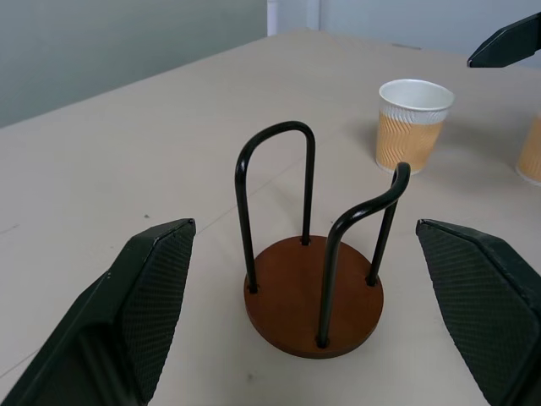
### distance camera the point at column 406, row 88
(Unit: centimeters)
36.1cm

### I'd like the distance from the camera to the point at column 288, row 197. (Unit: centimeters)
35.1cm

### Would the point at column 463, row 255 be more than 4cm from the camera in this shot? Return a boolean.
true

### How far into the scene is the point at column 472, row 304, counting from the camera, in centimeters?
7.5cm

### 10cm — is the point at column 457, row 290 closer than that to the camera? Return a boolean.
true

